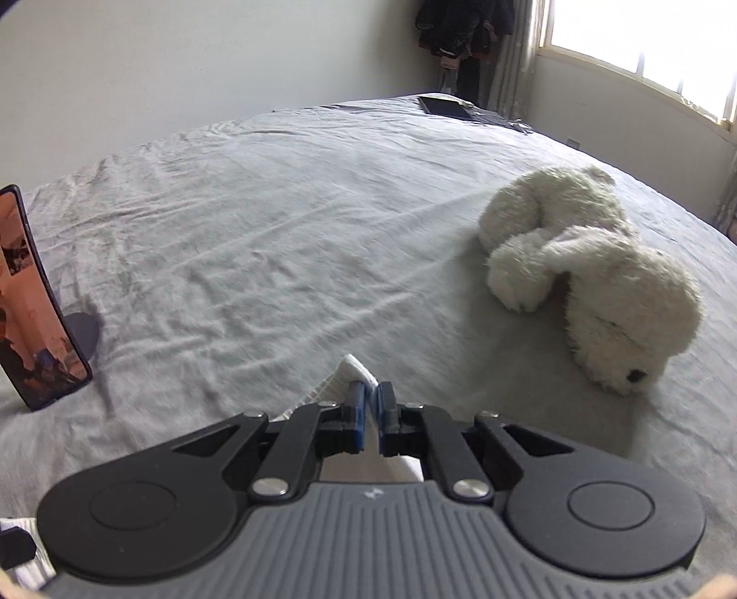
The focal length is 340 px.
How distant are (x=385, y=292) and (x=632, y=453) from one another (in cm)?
24.7

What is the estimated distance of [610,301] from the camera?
21.2cm

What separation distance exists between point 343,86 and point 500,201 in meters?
1.697

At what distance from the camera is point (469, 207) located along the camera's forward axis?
1.437 feet

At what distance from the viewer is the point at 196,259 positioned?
309mm

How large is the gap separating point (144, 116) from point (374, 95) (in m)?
1.322

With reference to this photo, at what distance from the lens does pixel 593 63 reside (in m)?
1.377

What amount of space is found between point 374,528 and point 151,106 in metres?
1.549

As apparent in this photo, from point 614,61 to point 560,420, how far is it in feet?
7.965

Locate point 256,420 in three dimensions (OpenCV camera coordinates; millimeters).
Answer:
(-31, 31, 85)

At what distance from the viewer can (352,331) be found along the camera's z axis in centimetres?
25.5

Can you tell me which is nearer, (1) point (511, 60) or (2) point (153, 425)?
(2) point (153, 425)

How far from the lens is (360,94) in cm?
171.4

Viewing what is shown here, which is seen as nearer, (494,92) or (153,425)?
(153,425)

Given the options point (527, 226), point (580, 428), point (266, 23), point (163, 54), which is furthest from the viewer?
point (266, 23)

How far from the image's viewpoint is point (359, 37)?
57.65 inches

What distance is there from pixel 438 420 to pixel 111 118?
4.939 ft

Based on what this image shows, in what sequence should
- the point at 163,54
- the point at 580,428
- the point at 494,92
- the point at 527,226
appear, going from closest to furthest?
the point at 580,428, the point at 527,226, the point at 163,54, the point at 494,92

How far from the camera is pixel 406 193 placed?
0.456 metres

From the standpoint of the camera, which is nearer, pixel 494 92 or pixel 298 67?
pixel 298 67

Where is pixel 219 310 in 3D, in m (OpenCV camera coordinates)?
(-0.123, 0.004, 0.260)

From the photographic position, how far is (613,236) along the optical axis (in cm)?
21.4

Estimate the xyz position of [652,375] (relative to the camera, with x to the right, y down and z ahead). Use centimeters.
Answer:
(23.9, 5.9, 21.4)
